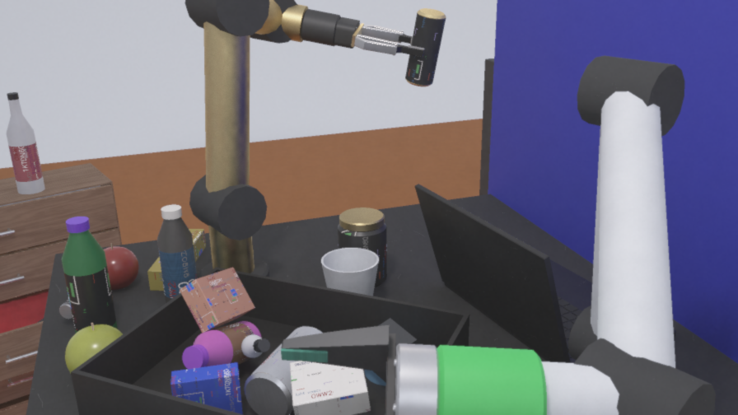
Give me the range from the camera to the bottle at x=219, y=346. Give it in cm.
89
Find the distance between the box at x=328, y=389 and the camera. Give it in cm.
79
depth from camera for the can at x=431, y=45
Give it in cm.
129
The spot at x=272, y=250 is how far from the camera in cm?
133
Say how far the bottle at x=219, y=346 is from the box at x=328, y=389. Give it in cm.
18
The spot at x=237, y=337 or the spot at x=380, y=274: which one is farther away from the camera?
spot at x=380, y=274
